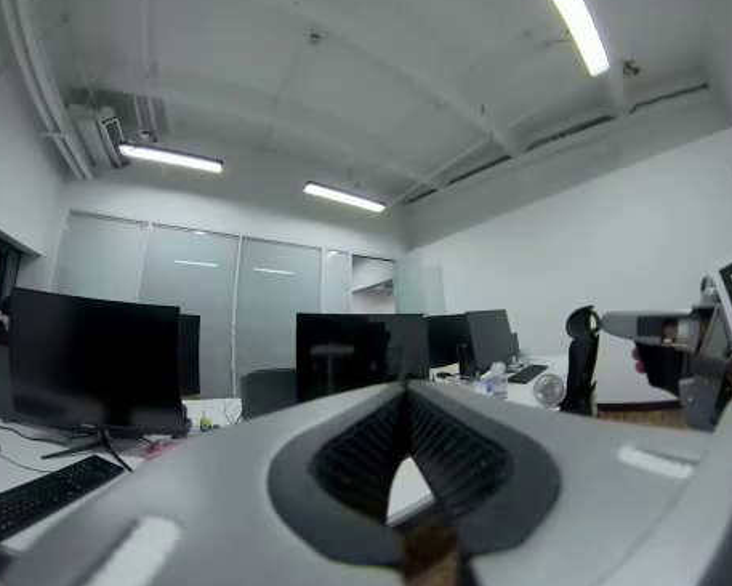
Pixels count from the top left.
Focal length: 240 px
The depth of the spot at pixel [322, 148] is 3.14 metres.
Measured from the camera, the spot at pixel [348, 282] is 3.80 metres away.
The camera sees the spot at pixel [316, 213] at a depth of 3.65 metres.
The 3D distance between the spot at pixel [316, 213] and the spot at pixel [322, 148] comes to 1.00 metres.
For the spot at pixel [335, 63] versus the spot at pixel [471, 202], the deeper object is the spot at pixel [471, 202].
